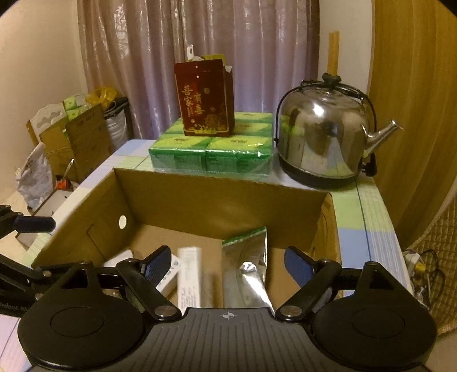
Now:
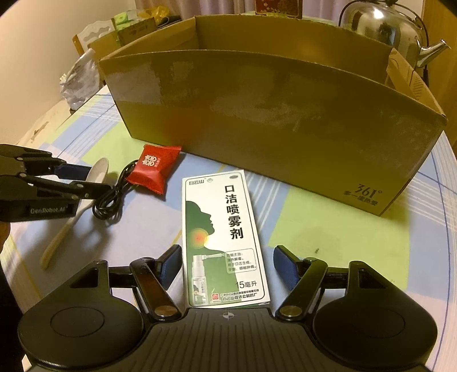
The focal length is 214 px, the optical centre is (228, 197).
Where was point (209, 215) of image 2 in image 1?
out of view
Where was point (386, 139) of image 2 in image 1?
out of view
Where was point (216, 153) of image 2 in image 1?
hidden
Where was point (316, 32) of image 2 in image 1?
[237, 190]
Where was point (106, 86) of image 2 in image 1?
hidden
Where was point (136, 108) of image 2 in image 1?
hidden
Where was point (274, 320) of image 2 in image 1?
on the gripper
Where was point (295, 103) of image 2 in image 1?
hidden
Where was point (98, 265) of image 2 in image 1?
on the gripper
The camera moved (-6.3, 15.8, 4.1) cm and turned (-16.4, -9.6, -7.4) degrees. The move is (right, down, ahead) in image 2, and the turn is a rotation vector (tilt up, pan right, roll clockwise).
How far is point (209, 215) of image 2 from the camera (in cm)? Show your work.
Same point in image 1: out of view, so can't triangulate
Depth ≈ 14.7 cm
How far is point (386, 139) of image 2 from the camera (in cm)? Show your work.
Same point in image 1: out of view, so can't triangulate
Depth ≈ 11.8 cm
